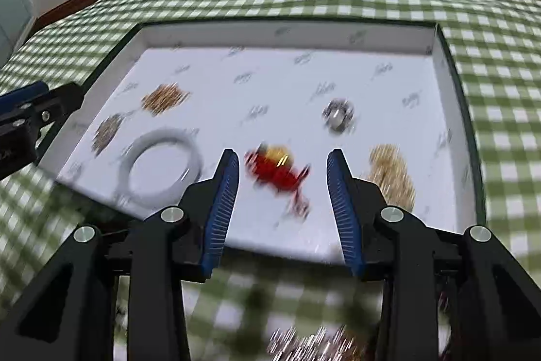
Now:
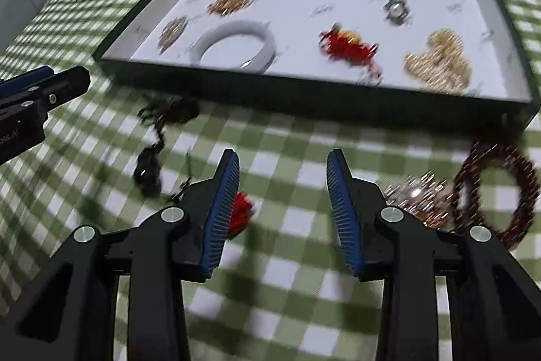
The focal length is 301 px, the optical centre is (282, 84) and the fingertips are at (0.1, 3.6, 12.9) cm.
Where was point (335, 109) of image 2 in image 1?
[254, 252]
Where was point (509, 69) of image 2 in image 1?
[463, 193]
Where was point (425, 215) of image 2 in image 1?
out of view
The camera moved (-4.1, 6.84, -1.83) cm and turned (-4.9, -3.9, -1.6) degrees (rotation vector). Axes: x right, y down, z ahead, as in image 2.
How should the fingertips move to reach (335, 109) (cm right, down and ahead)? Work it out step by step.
Same point in image 1: (254, 252)
Lens distortion: too large to triangulate
Depth by eye ≈ 17.5 cm
Right of the camera = (x − centre x) × depth / focal length = (335 − 282) × 17.5 / 301 = 3.1 cm
Down from the camera = (y − centre y) × depth / focal length = (109 − 84) × 17.5 / 301 = 1.5 cm
From the fingertips = (right, down, depth) − fingertips = (3.1, 1.5, 17.5) − (0.1, 3.6, 12.9) = (3.0, -2.1, 4.6) cm
Between the fingers? no
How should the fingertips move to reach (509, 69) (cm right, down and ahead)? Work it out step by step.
Same point in image 1: (463, 193)
Lens distortion: too large to triangulate
Depth by eye ≈ 16.8 cm
Right of the camera ≈ 16.1 cm
Down from the camera ≈ -1.0 cm
From the fingertips = (right, down, depth) − fingertips = (16.1, -1.0, 16.8) − (0.1, 3.6, 12.9) = (16.0, -4.6, 3.9) cm
Between the fingers? no
